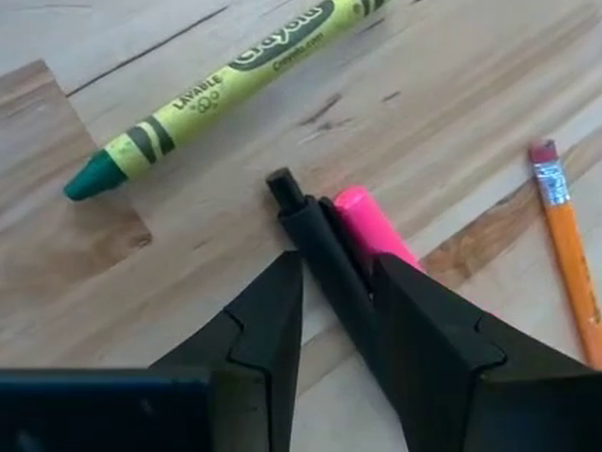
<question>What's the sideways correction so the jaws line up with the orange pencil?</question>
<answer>right: 0.065 metres</answer>
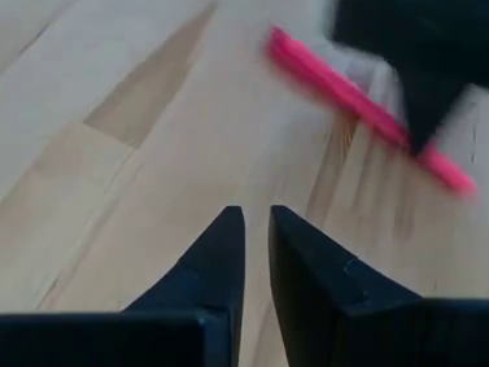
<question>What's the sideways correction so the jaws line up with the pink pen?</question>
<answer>right: 0.032 metres</answer>
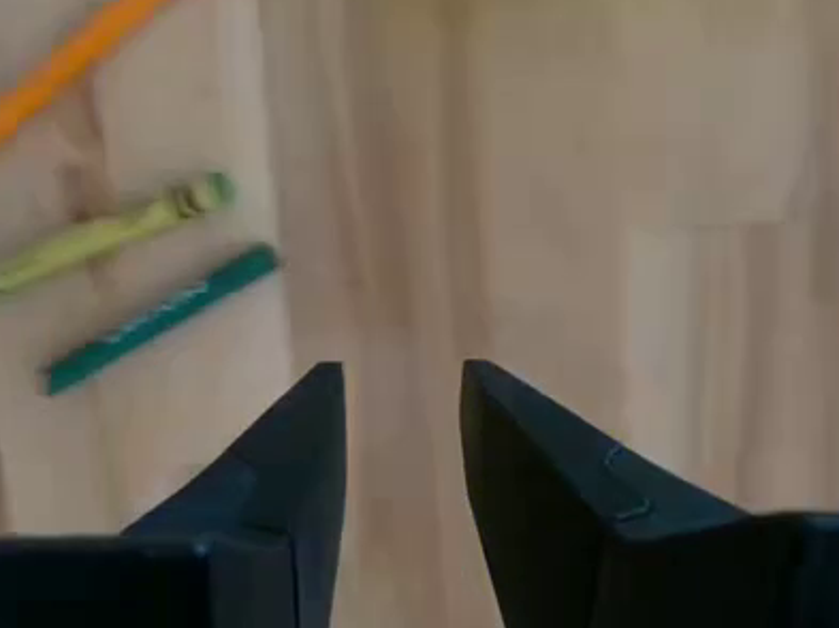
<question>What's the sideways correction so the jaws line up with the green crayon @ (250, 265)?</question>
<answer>left: 0.033 metres</answer>
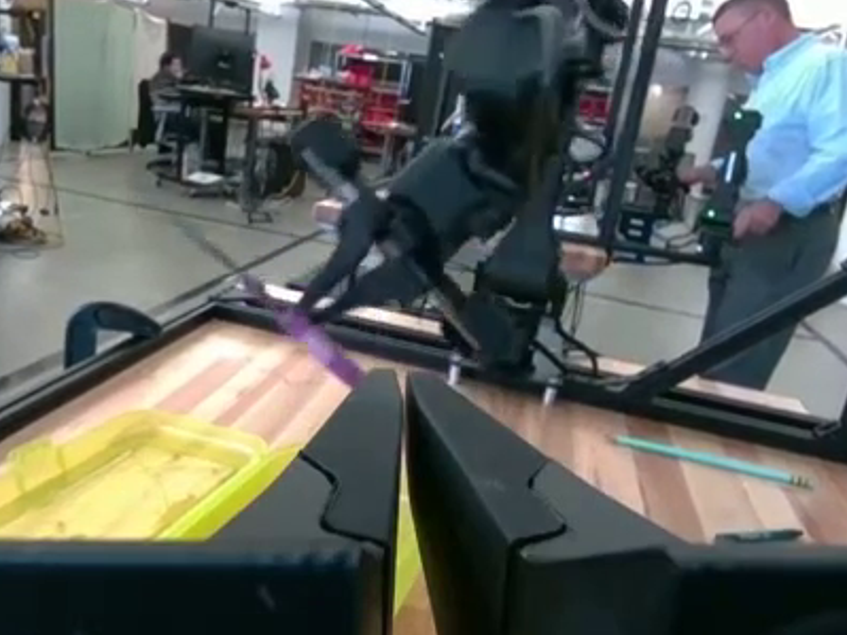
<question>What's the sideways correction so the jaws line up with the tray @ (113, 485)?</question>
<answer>left: 0.182 metres</answer>
